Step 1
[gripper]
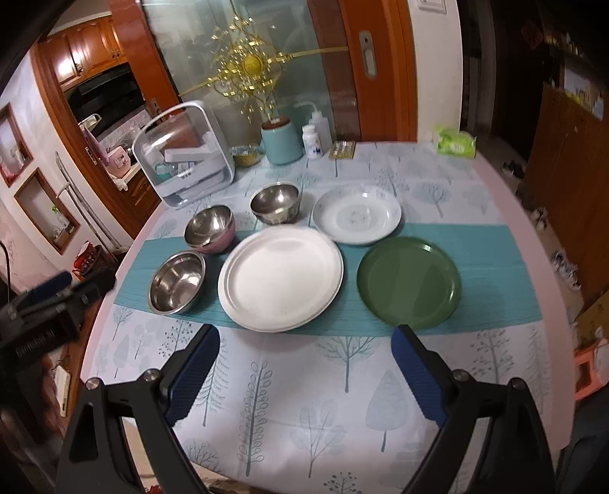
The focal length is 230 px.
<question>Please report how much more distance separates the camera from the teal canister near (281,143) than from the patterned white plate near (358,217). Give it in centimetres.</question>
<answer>14.9</answer>
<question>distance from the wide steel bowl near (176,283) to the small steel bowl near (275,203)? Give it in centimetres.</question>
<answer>28.3</answer>
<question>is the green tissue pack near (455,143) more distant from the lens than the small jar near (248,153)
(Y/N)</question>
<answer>N</answer>
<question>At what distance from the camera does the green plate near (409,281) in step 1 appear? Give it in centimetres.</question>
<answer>35.4</answer>
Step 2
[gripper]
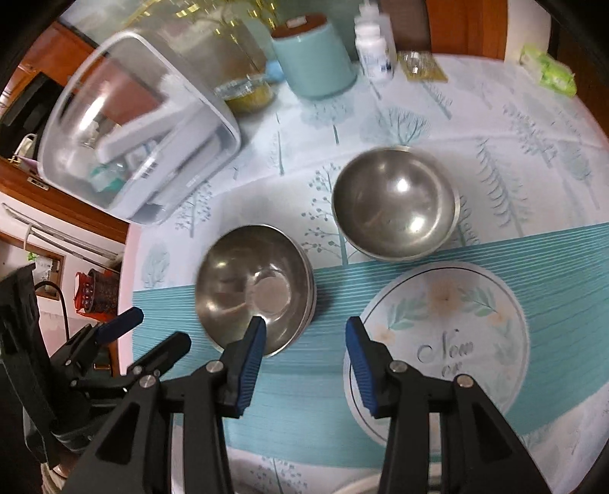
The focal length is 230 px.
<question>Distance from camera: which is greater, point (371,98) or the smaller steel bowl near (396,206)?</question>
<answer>point (371,98)</answer>
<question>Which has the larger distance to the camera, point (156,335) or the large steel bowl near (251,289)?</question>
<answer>point (156,335)</answer>
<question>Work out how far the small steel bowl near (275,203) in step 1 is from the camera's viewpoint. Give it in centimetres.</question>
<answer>50.4</answer>
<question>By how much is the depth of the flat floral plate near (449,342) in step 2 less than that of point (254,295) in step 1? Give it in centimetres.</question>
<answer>22.6</answer>
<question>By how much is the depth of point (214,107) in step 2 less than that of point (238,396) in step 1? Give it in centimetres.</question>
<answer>5.7</answer>
